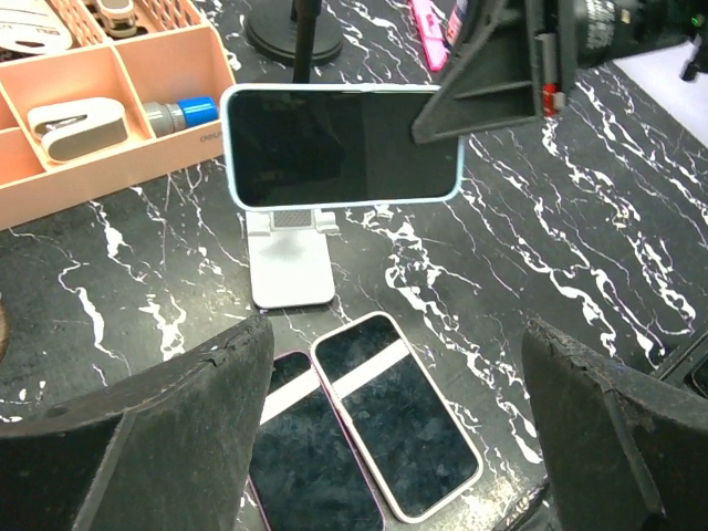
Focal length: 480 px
What would the phone at 417,448 measure tip to tip?
A: 15 cm
B: 8 cm
C: 4 cm
Answer: A
Determine whether the phone at 417,448 is wider than 5 cm.
A: Yes
B: No
Answer: A
From this vantage point, how far off is the phone at 417,448?
A: 35 cm
B: 16 cm
Answer: A
